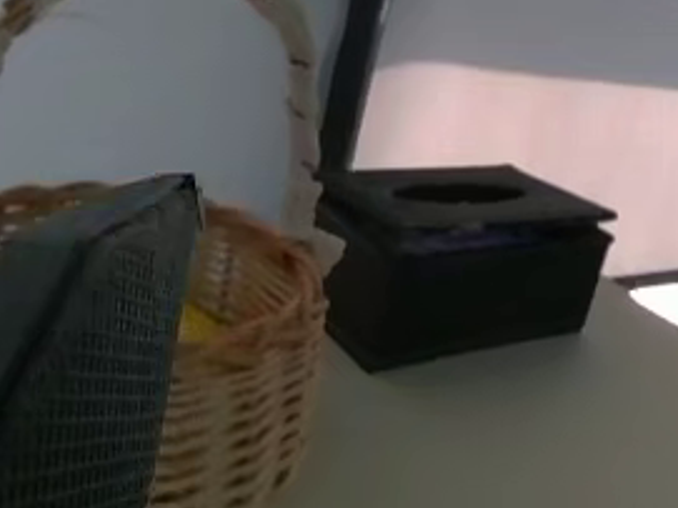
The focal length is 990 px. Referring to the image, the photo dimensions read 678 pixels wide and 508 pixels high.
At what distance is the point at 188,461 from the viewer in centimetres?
41.4

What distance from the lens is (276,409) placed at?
0.444 meters

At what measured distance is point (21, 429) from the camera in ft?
0.220

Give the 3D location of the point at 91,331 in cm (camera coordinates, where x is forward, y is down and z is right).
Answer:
(7.7, 0.6, -1.8)

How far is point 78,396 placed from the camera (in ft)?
0.247

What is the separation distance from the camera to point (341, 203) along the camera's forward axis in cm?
63.9

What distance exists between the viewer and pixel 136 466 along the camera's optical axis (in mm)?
89

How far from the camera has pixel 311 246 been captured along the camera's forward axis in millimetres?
515

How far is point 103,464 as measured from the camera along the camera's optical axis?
0.081m

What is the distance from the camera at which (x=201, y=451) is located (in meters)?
0.416

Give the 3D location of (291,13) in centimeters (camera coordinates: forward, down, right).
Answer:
(45.5, -11.1, -2.2)

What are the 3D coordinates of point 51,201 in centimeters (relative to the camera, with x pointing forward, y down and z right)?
(55.3, -2.9, -15.4)
